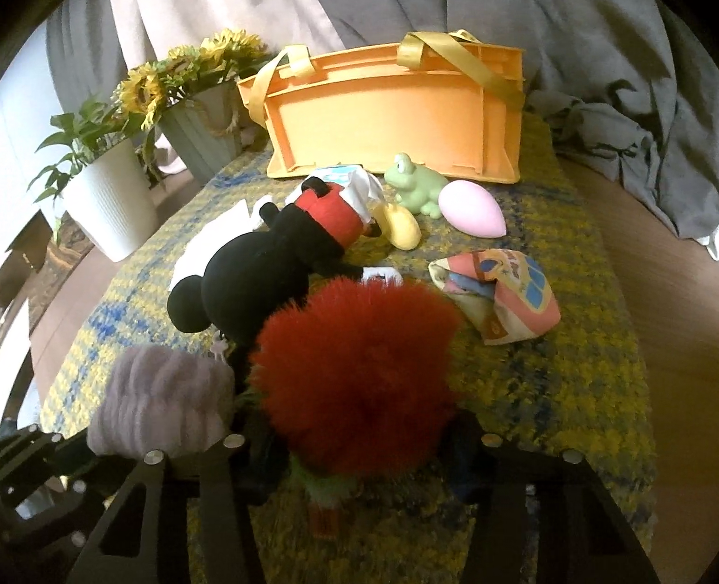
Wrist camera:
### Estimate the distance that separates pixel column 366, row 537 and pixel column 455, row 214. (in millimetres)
200

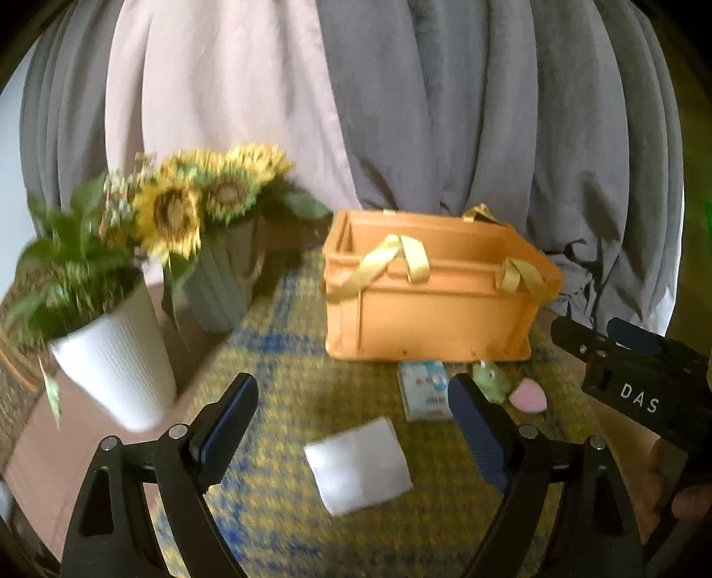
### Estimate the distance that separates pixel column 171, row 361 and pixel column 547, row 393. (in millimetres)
521

